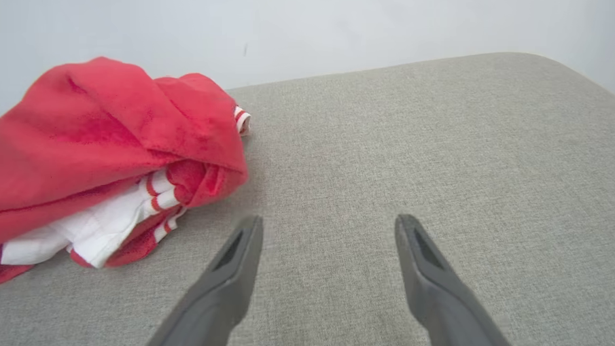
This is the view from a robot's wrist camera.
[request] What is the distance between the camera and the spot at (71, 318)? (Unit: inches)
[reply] Looks like 7.6 inches.
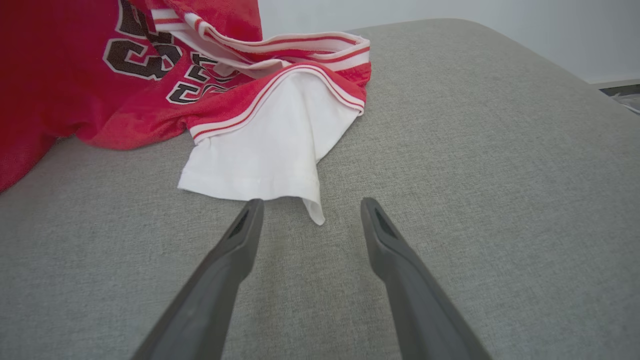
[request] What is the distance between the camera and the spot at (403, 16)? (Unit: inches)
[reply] Looks like 20.2 inches.
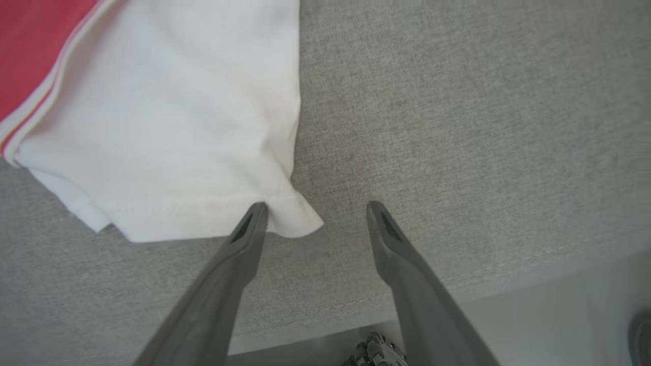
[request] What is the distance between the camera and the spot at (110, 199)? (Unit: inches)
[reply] Looks like 3.8 inches.
